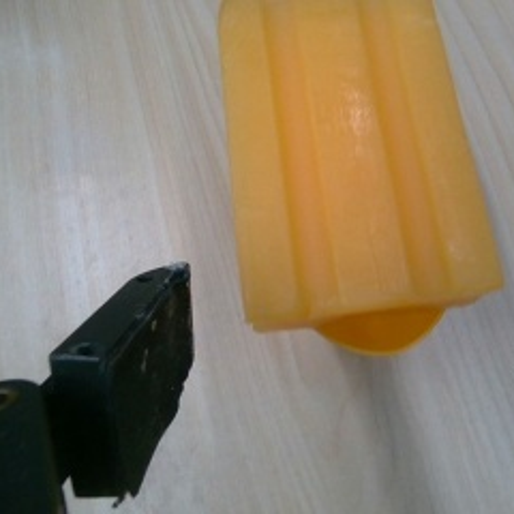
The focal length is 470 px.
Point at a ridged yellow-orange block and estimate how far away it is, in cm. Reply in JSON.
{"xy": [367, 245], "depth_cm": 12.9}
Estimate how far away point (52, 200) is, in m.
0.22
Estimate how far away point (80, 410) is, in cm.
6.5
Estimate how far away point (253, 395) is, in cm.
20.0
